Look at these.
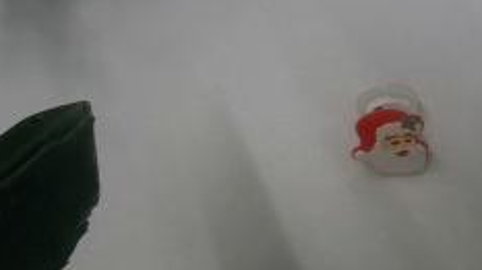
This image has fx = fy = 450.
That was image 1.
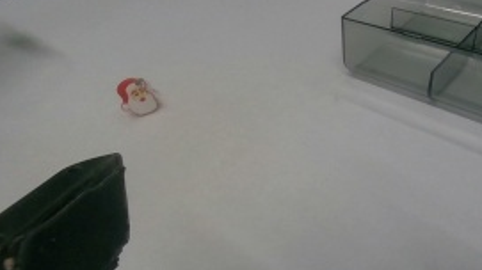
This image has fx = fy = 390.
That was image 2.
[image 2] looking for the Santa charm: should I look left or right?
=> Left.
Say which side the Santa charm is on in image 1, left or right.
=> Right.
